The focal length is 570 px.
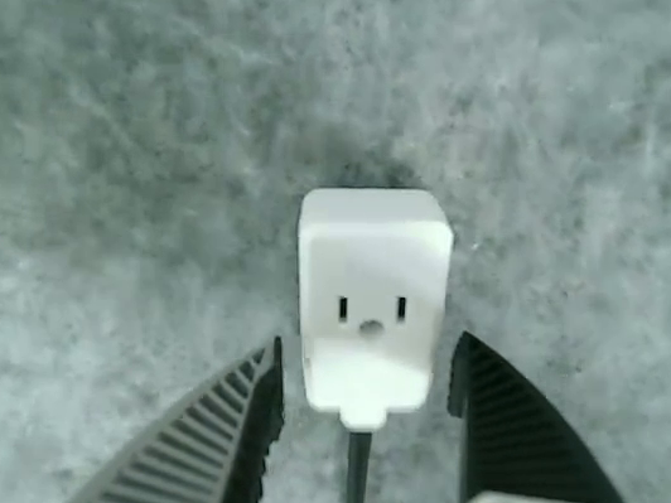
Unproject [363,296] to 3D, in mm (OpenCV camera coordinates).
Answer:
(5, 9, 107)

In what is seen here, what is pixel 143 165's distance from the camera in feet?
0.409

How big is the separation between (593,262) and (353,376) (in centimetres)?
6.6

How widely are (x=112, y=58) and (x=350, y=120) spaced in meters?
0.049

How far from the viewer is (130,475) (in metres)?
0.085

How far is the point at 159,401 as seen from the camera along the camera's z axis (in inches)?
5.91

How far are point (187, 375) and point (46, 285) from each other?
4.0 cm

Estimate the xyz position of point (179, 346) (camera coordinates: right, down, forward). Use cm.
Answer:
(-3.9, 2.4, 14.3)

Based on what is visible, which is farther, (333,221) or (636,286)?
(636,286)

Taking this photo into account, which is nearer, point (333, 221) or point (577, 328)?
point (333, 221)

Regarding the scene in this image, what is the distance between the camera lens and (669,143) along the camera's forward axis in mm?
125

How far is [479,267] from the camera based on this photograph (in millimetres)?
137

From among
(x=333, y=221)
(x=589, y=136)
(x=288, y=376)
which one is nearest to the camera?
(x=333, y=221)

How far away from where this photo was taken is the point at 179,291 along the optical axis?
13.7cm

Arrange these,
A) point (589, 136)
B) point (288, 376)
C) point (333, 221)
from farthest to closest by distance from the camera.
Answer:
point (288, 376), point (589, 136), point (333, 221)

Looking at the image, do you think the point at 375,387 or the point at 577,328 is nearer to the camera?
the point at 375,387

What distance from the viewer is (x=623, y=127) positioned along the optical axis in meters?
0.124

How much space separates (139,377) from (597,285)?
117 mm

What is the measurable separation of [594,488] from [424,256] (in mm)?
45

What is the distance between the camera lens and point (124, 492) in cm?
8.1

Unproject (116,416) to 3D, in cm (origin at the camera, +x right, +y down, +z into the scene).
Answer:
(-5.8, 4.4, 15.2)

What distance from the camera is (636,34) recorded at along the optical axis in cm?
11.6
